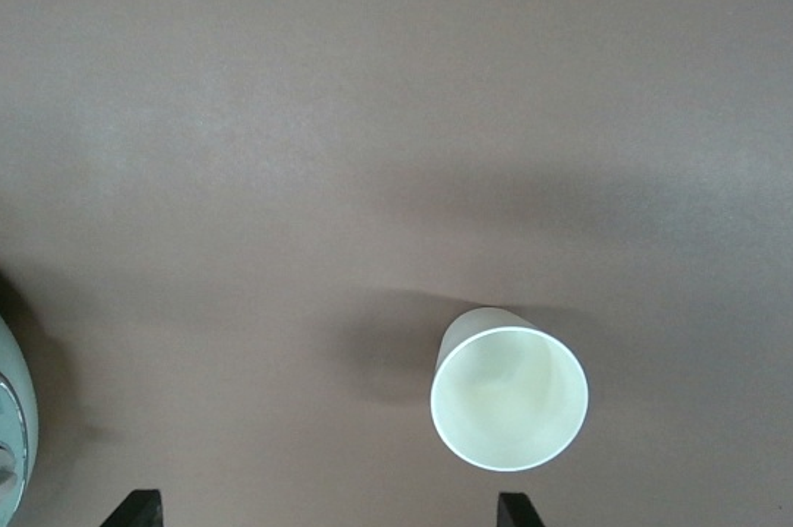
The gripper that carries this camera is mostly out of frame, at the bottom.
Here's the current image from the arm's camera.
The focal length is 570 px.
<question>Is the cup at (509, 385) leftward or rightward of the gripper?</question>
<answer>Right</answer>
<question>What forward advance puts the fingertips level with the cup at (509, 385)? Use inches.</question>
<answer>Roughly 7.5in</answer>
